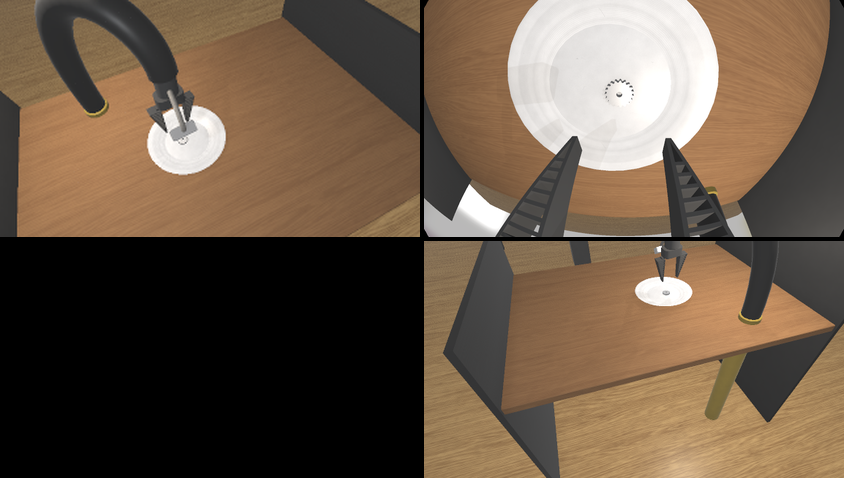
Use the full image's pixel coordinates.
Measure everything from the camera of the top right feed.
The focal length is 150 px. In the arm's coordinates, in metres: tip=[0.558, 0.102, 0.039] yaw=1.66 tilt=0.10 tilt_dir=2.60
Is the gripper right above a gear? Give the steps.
Gear: pixel (622, 88)
Where the gripper would land: (622, 103)
Error right in the image ≈ 0.001 m
Error up in the image ≈ 0.018 m
Image right, in the arm's axes = (cos(yaw), sin(yaw)) = (cos(1.66), sin(1.66)) = (-0.089, 0.996)
Image up, in the arm's axes = (-sin(yaw), cos(yaw)) = (-0.996, -0.089)
Move = error right · image right + error up · image up = 0.001 · (-0.089, 0.996) + 0.018 · (-0.996, -0.089) = (-0.018, -0.001) m
Goal = tip + move = (0.558, 0.102) + (-0.018, -0.001) = (0.540, 0.101) m
Distance to move = √((-0.018)² + (-0.001)²) = 0.018 m
Lined up (within 0.02 m)? 0.018 < 0.02, so yes
